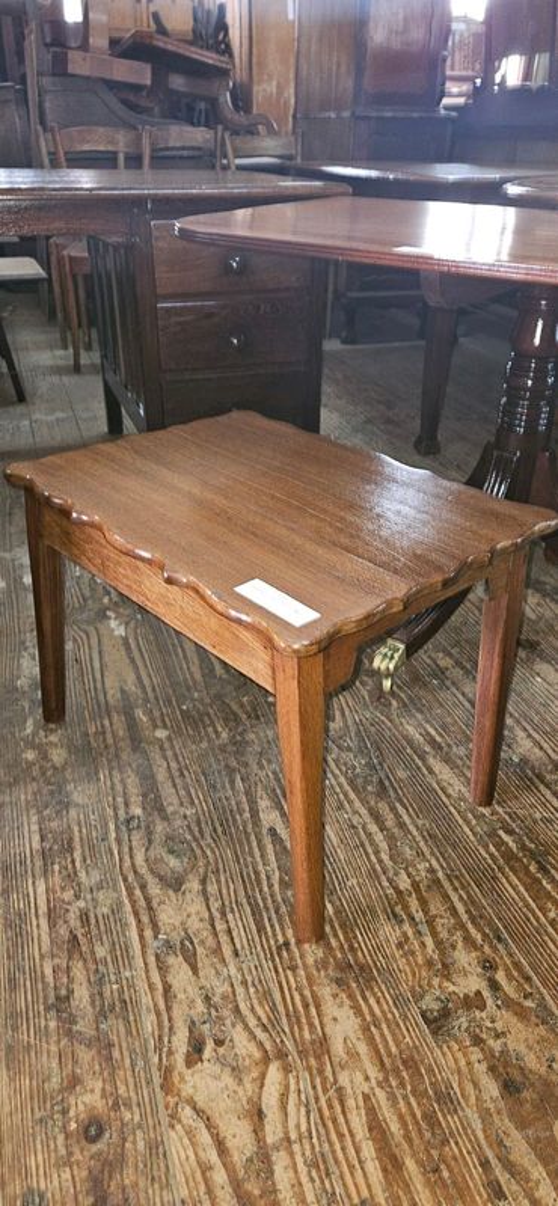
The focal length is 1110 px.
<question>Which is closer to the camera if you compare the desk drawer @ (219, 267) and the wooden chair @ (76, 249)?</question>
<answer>the desk drawer</answer>
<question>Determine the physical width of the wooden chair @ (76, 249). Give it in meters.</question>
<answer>0.40 m</answer>
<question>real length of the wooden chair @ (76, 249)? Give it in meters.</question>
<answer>0.82 m</answer>
